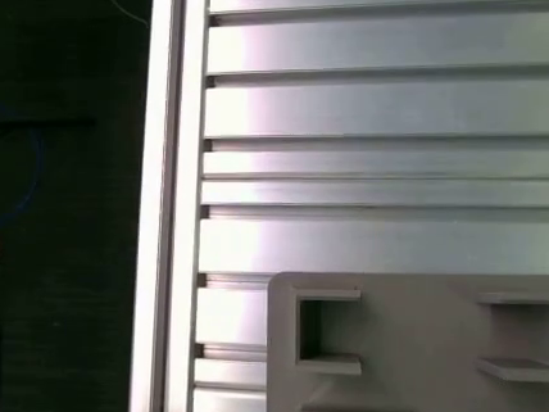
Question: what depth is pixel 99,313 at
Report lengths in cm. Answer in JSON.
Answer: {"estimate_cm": 110.4}

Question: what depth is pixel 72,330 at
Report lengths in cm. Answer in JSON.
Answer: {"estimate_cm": 110.2}

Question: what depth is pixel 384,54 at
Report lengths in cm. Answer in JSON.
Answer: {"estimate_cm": 29.4}

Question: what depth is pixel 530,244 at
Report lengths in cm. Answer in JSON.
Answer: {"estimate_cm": 28.1}

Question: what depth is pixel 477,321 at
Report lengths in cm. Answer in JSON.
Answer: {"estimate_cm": 27.3}

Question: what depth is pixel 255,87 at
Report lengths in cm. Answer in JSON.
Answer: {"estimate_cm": 29.4}

